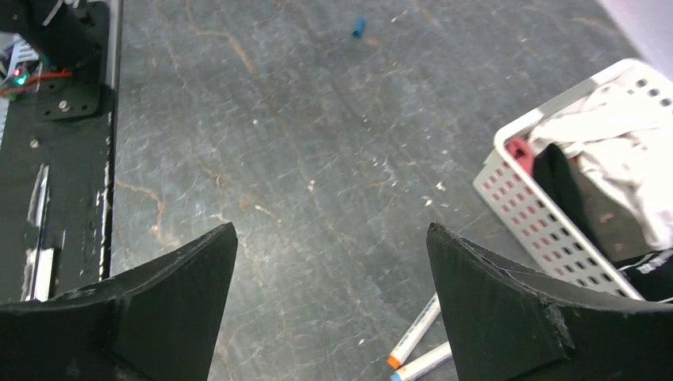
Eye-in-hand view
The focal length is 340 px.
Need depth of the orange-ended pen seen at (417, 326) from the camera. [mm]
Answer: Approximately 310 mm.
Need depth of the spot at (424, 252) from the camera. [mm]
Answer: Approximately 349 mm.
Need depth of the blue-ended pen seen at (424, 361) from the camera. [mm]
Answer: Approximately 300 mm.
Need depth of the spot at (416, 282) from the camera. [mm]
Answer: Approximately 335 mm.
Need depth of the spot at (600, 129) from the camera. [mm]
Answer: Approximately 309 mm.
Need depth of the spot at (130, 20) from the camera. [mm]
Answer: Approximately 475 mm.
Which one's further back, the spot at (167, 259) or the spot at (185, 81)?
Answer: Looks like the spot at (185, 81).
